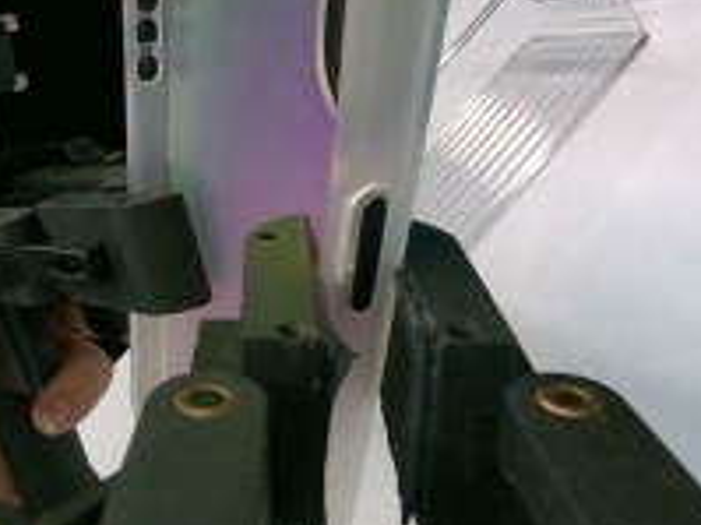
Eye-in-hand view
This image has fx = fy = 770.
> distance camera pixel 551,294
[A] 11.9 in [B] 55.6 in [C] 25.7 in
A
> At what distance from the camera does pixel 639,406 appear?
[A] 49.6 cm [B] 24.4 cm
B
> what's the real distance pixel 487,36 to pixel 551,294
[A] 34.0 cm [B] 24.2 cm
B
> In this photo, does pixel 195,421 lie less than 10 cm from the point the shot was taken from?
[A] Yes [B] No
A
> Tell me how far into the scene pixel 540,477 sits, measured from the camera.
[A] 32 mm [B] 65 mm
B
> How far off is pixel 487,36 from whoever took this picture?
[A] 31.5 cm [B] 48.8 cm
B
